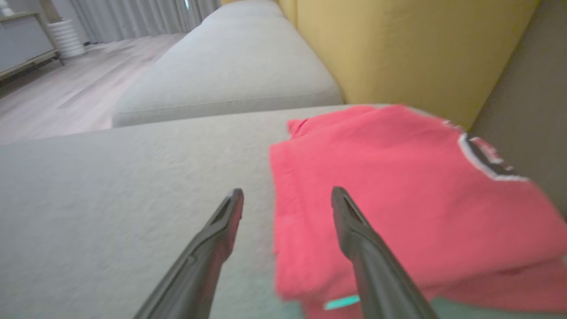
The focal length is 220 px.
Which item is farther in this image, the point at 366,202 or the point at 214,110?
the point at 214,110

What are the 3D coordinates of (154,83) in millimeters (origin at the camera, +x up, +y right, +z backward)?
(227, -314, -523)

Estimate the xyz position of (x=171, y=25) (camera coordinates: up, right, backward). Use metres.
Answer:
(2.058, -1.523, -2.894)

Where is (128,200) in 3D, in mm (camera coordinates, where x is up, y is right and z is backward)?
(-23, -147, -204)

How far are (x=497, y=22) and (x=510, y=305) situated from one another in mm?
485

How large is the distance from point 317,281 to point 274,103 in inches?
16.68

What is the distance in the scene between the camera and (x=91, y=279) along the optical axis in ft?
0.499

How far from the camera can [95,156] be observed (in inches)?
10.48

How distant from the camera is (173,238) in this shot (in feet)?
0.575

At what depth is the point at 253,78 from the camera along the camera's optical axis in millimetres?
508

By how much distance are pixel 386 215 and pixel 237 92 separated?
1.434 ft

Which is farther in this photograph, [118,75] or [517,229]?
[118,75]

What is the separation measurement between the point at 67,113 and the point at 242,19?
120.4 cm

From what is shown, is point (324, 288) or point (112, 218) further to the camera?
point (112, 218)

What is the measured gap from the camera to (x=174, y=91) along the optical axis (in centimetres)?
48.7

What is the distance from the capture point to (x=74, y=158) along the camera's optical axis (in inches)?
10.47

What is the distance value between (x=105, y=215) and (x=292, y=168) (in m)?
0.173

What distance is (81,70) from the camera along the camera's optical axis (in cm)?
195.7

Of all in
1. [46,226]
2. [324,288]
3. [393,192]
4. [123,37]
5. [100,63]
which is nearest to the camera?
[324,288]

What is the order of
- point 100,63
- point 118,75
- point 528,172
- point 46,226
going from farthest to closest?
point 100,63 > point 118,75 > point 528,172 > point 46,226

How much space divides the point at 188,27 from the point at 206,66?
3.145 meters

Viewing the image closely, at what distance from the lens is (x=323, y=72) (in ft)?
1.820

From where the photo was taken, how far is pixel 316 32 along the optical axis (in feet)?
2.598
